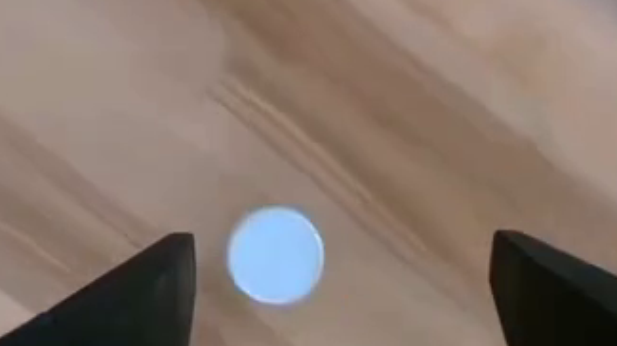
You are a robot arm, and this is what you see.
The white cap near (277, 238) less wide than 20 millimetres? No.
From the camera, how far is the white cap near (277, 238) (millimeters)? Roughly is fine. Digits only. 226
